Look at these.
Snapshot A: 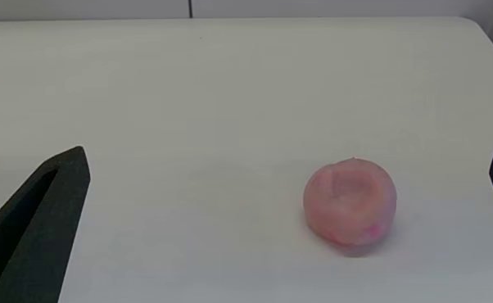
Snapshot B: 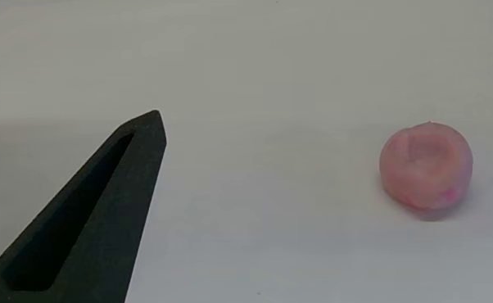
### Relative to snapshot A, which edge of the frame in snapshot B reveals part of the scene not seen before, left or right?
left

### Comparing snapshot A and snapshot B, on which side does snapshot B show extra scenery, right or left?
left

